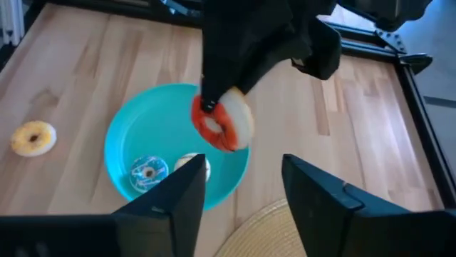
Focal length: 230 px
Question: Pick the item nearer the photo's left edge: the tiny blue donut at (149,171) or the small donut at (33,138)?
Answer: the small donut

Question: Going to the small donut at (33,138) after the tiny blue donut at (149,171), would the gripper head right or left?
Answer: left

